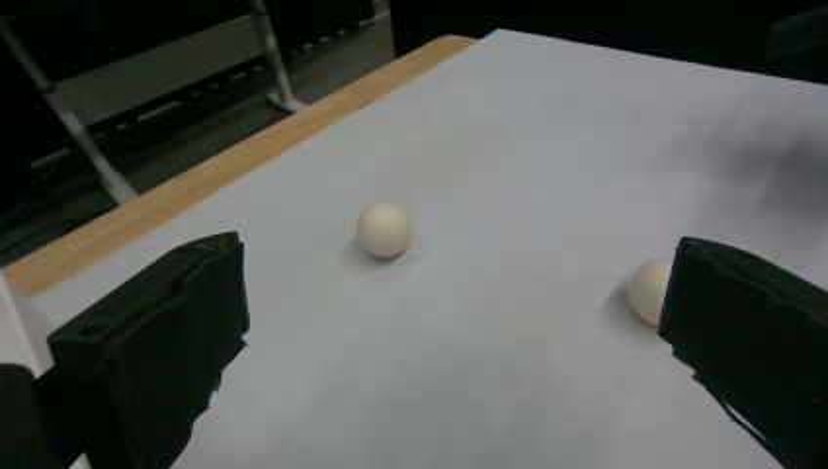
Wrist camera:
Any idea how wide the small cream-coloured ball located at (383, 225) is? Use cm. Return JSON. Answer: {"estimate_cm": 3.7}
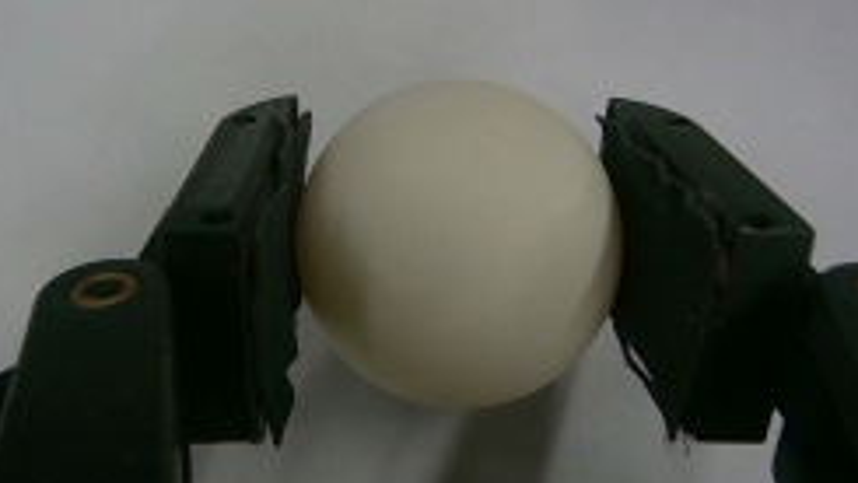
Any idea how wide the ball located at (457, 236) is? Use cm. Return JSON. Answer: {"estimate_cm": 3.3}
